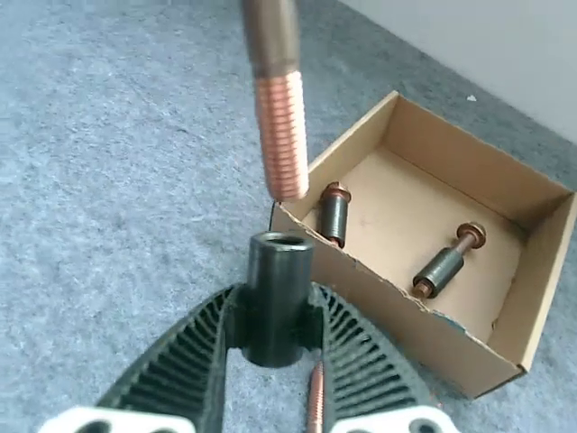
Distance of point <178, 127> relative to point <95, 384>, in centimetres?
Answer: 19.7 centimetres
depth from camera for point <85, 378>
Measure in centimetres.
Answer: 20.3 centimetres
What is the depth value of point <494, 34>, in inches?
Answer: 15.9 inches
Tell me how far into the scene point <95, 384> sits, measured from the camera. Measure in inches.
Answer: 8.0 inches
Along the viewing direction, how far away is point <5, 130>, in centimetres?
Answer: 29.1 centimetres
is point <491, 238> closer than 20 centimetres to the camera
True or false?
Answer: False
